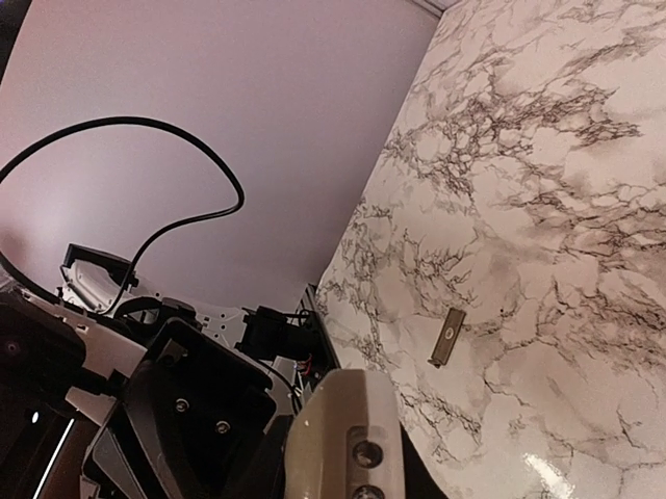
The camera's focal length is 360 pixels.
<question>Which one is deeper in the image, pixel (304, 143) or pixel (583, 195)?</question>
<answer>Farther: pixel (304, 143)</answer>
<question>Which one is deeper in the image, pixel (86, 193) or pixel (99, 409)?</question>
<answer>Farther: pixel (86, 193)</answer>
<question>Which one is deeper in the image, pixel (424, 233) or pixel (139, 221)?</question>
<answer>Farther: pixel (139, 221)</answer>
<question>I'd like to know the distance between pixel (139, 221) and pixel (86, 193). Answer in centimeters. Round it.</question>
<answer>About 15 cm, straight-line.</answer>
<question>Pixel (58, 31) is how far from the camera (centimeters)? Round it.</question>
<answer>That's 56 cm.</answer>
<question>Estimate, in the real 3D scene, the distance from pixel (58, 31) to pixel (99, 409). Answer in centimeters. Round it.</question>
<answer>I get 86 cm.</answer>
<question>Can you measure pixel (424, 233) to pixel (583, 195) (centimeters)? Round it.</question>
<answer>approx 23 cm</answer>
